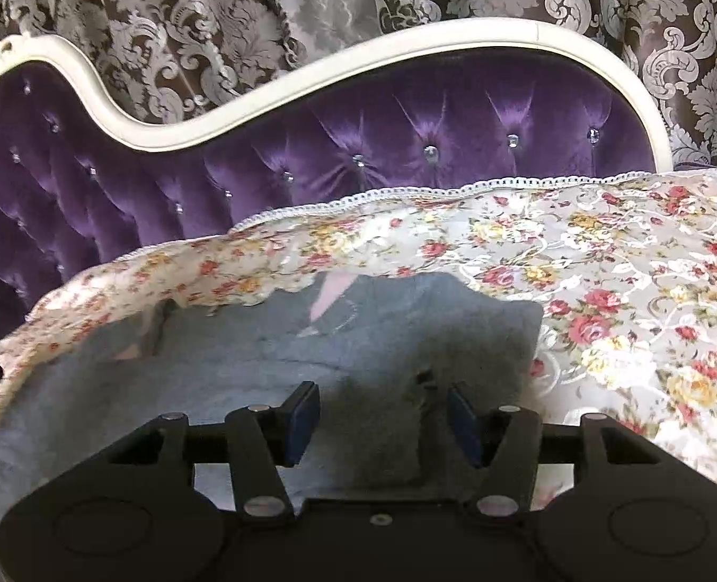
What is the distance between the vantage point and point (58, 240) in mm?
562

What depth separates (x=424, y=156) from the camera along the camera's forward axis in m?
0.431

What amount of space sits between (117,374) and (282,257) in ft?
0.626

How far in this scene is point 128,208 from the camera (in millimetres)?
553

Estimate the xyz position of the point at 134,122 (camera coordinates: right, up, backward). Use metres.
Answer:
(-0.374, 0.278, -0.534)

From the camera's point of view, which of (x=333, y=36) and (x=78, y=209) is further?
(x=78, y=209)

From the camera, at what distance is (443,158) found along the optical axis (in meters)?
0.428

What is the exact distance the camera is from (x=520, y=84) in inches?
14.76

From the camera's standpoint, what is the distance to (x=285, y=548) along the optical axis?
48mm

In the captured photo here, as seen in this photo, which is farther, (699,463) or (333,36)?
(333,36)

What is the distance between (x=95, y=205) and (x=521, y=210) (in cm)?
63.7

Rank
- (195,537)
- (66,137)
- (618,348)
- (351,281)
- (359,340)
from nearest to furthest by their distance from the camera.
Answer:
(195,537) < (618,348) < (359,340) < (351,281) < (66,137)

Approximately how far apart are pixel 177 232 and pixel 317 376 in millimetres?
445

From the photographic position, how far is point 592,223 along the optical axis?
11.65 inches

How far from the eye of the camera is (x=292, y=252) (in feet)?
1.253

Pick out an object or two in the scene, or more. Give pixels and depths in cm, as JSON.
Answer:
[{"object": "purple tufted sofa", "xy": [378, 137], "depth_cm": 43.5}, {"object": "flowered cloth", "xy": [644, 279], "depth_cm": 22.2}, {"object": "small grey garment", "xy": [282, 343], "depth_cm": 26.3}]

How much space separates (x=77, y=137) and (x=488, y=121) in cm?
64.5

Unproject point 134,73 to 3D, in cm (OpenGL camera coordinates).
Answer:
(-35.8, 34.1, -48.1)
